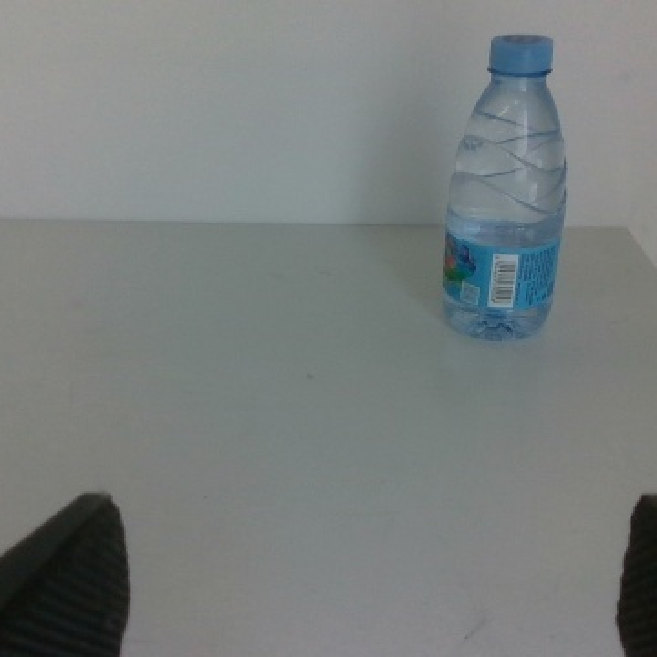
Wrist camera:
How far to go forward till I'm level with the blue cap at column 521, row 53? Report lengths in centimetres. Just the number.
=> 33.8
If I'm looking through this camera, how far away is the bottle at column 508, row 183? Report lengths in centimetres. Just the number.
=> 44.0
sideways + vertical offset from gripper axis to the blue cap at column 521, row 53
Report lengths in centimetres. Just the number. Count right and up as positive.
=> +8.5, +5.6
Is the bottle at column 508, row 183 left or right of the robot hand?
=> right
